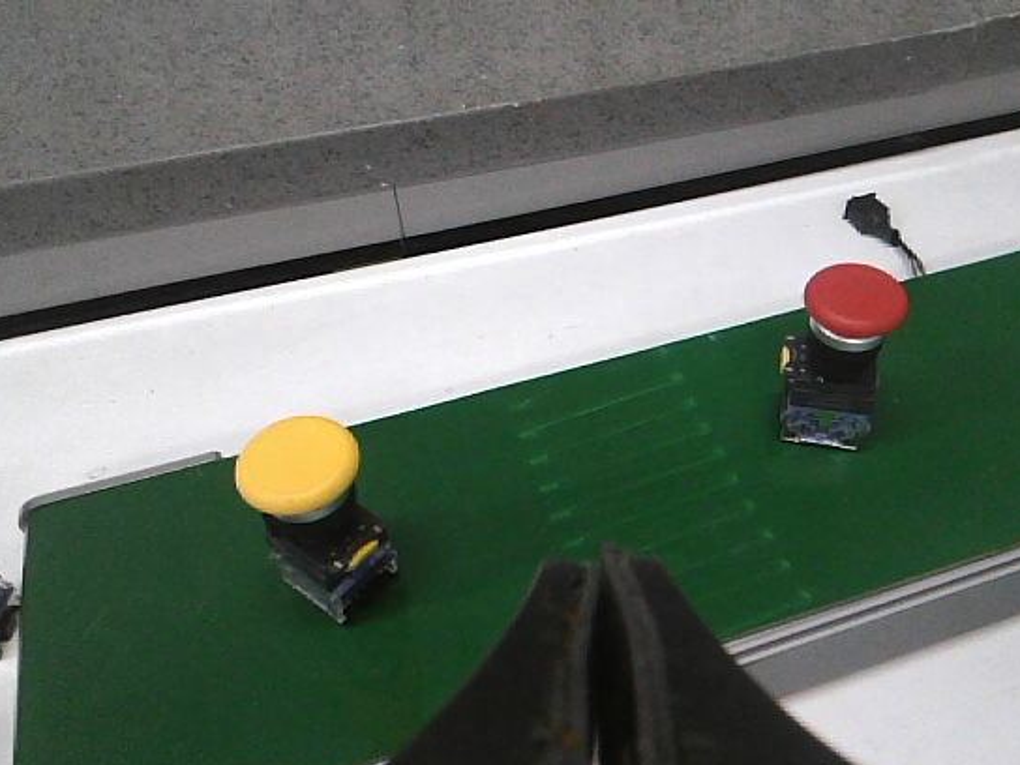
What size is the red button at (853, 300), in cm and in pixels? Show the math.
Real size ≈ 3.7 cm
Edge pixels: (807, 300), (908, 300)
Apparent size = 908 - 807 = 101 px
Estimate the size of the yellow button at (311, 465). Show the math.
Real size ≈ 3.8 cm
Edge pixels: (237, 465), (357, 465)
Apparent size = 357 - 237 = 120 px
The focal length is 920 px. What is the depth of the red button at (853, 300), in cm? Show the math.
Depth = focal length * real size / apparent size = 920 * 3.7 / 101 = 33.7 cm
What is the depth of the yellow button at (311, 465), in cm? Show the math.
Depth = focal length * real size / apparent size = 920 * 3.8 / 120 = 29.1 cm
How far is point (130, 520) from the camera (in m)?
0.367
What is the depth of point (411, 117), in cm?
50.3
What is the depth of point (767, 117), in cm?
57.4
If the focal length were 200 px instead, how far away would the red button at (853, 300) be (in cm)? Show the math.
Depth = focal length * real size / apparent size = 200 * 3.7 / 101 = 7.3 cm
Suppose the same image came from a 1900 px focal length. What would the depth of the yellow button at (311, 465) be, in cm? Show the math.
Depth = focal length * real size / apparent size = 1900 * 3.8 / 120 = 60.2 cm
